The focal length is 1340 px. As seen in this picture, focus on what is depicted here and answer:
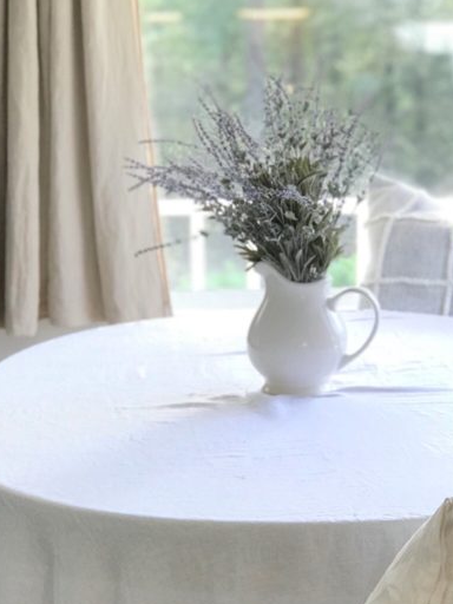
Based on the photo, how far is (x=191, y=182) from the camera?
7.25 feet

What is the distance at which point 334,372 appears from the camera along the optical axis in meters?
2.31

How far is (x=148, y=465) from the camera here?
1.92m

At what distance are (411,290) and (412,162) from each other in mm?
3141

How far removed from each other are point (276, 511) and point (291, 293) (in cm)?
65

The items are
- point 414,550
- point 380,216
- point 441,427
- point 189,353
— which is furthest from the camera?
point 380,216

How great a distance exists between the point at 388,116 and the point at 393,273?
10.1ft

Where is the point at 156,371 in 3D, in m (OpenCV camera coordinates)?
(-0.13, 0.13, 2.51)

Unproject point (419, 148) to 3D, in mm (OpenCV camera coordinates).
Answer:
(908, -724, 6357)

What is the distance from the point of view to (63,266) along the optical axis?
11.5ft

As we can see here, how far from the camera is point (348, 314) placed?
3.05 metres

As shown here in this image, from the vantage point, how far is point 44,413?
2.22 m

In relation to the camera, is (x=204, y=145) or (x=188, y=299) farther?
(x=188, y=299)

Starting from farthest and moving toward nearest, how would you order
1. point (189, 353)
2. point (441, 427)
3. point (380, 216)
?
point (380, 216)
point (189, 353)
point (441, 427)

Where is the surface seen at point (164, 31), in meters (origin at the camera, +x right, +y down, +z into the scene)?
(-0.28, -1.22, 6.07)

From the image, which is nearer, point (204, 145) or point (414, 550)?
point (414, 550)

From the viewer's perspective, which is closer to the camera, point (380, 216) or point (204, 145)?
point (204, 145)

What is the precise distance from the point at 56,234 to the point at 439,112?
3213mm

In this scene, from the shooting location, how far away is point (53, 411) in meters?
2.24

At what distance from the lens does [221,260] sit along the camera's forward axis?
17.1ft

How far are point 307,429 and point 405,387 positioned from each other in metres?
0.32

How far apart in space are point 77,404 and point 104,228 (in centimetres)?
127

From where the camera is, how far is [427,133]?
6.32 m
